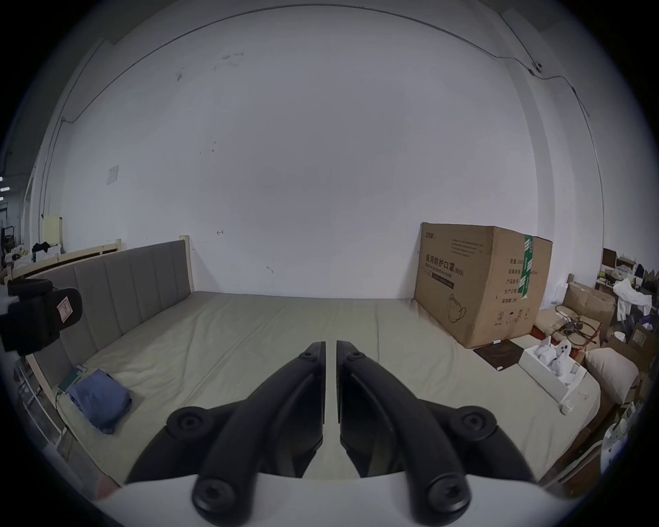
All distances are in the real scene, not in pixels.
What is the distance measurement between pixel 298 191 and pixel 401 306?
2.897 ft

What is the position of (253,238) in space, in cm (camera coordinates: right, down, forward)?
(-45.4, -15.3, 109.9)

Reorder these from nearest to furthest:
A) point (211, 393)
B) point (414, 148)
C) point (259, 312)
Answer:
1. point (211, 393)
2. point (259, 312)
3. point (414, 148)

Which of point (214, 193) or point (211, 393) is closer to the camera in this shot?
point (211, 393)

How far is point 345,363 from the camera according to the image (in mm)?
84

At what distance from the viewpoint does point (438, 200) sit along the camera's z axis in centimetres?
107.5

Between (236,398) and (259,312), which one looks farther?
(259,312)

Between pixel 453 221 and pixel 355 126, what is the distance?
34.18 inches

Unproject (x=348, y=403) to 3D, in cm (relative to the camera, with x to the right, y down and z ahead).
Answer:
(0.9, 6.6, 7.7)

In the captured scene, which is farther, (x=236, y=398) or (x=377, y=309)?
(x=377, y=309)

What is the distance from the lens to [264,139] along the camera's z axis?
3.203 ft

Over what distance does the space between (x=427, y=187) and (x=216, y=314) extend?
4.593ft

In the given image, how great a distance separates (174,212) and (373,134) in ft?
4.600

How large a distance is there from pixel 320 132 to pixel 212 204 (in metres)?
0.793

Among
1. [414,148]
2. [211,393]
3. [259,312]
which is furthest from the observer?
[414,148]

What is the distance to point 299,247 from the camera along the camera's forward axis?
3.672ft

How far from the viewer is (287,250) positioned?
1120mm

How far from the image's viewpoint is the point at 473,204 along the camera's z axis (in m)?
1.072

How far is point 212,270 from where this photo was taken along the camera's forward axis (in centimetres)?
112.9

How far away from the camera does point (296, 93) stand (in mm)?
912

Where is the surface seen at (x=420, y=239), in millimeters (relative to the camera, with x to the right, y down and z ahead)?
(573, -154, 1130)

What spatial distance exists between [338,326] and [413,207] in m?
0.819

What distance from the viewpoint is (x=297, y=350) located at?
2.115 ft
